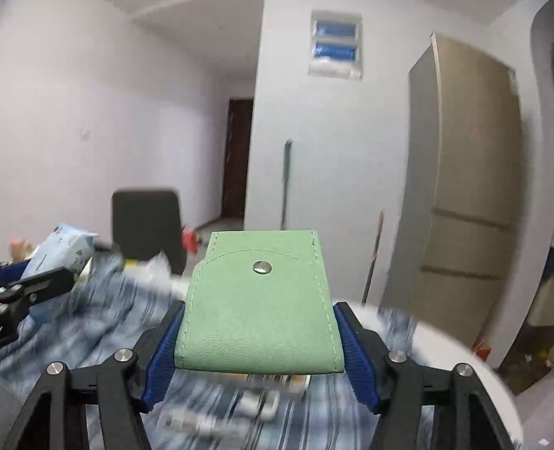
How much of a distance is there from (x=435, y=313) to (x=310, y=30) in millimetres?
1767

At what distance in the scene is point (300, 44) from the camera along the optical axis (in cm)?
131.0

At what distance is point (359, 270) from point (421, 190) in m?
0.659

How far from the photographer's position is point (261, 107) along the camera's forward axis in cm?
144.8

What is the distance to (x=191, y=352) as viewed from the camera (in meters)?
0.088

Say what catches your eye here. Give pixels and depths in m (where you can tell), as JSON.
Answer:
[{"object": "green snap pouch", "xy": [258, 314], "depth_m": 0.106}, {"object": "white cable", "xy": [205, 425]}, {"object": "wipes pack", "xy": [60, 256], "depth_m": 0.127}]

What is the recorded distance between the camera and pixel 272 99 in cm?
142.5

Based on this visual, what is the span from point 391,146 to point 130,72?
2246 millimetres

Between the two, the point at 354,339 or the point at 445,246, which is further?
the point at 445,246

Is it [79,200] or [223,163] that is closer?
[79,200]

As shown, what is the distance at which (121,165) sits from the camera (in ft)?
6.406

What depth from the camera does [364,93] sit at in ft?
4.314

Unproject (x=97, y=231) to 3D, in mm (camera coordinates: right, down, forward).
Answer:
(-1506, 38, 1753)

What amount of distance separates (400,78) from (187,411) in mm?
1757

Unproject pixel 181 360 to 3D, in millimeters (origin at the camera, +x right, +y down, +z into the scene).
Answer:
(-38, 54, 86)

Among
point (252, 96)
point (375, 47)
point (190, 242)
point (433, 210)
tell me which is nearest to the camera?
point (433, 210)

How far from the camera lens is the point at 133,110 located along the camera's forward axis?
1942 millimetres

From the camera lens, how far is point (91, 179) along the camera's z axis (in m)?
1.614
